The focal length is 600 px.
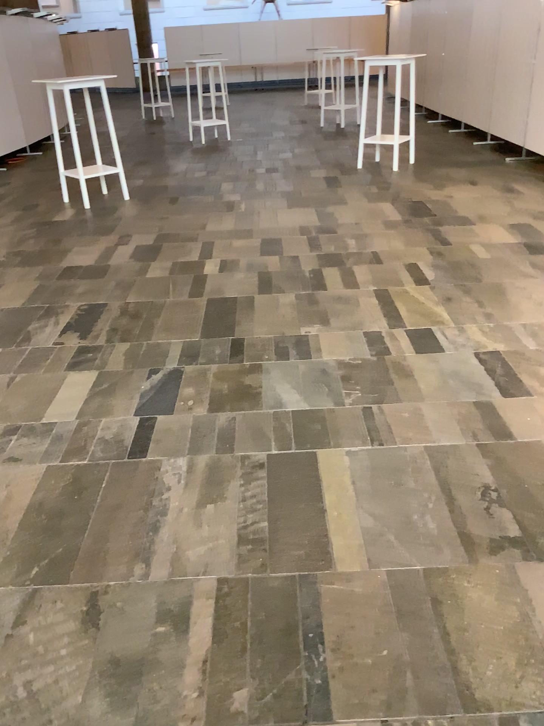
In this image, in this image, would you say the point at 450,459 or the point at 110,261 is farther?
the point at 110,261

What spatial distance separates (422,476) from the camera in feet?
7.18

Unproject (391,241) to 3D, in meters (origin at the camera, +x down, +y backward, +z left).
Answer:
(-0.88, -4.62, -0.93)

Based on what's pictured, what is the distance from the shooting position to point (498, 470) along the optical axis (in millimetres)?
2182

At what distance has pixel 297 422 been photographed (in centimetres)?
254

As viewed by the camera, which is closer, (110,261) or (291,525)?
(291,525)

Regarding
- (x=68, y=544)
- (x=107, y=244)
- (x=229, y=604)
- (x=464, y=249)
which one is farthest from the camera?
(x=107, y=244)

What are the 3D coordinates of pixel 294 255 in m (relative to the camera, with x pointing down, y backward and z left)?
(-0.74, -4.44, -0.18)

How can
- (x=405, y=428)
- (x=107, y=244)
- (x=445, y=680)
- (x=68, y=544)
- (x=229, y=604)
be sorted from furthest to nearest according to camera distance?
(x=107, y=244), (x=405, y=428), (x=68, y=544), (x=229, y=604), (x=445, y=680)

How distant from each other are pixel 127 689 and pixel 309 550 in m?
0.65

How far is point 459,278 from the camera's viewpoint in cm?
390

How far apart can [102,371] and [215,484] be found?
1.11m

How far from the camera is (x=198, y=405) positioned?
269 centimetres

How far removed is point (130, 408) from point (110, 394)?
0.18 metres

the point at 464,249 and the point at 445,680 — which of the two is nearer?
the point at 445,680

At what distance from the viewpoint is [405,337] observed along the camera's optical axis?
319 centimetres

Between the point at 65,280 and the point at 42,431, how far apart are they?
6.36 feet

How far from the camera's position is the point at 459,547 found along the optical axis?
188 centimetres

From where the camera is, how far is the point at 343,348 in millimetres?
3119

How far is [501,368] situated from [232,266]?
2.11 meters

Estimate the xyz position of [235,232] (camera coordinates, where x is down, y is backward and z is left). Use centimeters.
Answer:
(-102, -499, 30)

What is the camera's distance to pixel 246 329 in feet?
11.1

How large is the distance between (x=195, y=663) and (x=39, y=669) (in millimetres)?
411
